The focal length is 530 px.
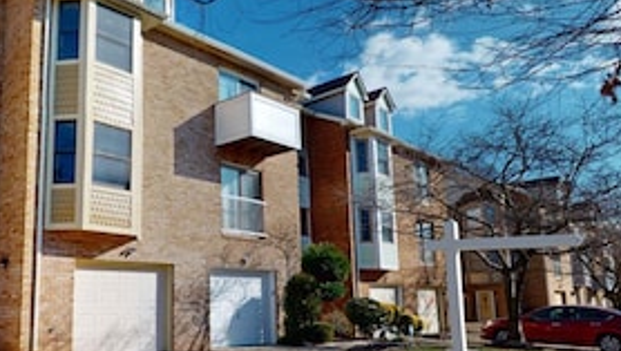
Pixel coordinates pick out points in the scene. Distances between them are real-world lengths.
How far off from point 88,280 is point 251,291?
616 centimetres

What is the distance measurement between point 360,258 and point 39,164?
566 inches

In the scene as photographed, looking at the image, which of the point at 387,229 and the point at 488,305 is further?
the point at 488,305

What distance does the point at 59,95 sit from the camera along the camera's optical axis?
11633 mm

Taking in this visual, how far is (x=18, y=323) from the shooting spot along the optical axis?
984 cm

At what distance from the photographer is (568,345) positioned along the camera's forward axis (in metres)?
20.5

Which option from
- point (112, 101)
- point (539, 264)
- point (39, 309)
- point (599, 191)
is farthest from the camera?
point (539, 264)

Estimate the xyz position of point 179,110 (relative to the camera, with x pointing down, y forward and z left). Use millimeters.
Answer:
(-1921, 15309, 3976)

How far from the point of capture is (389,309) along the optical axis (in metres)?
20.1

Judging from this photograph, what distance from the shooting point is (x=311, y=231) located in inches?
886

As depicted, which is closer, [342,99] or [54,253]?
[54,253]

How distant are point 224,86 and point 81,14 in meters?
6.14

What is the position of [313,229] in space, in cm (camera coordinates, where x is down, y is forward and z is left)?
(227, 2253, 15)

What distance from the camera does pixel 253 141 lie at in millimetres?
16668

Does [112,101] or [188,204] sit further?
[188,204]

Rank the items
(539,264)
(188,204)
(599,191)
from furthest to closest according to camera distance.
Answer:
1. (539,264)
2. (599,191)
3. (188,204)

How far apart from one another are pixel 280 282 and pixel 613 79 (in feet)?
47.8

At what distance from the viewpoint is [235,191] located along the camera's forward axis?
55.8 ft

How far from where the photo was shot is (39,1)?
11.6m

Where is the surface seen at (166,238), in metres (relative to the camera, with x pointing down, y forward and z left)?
(1.71, 13.82, 4.00)

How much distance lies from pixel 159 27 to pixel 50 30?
3916 mm

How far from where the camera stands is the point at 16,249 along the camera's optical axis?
10319 mm

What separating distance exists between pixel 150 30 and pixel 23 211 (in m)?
6.94
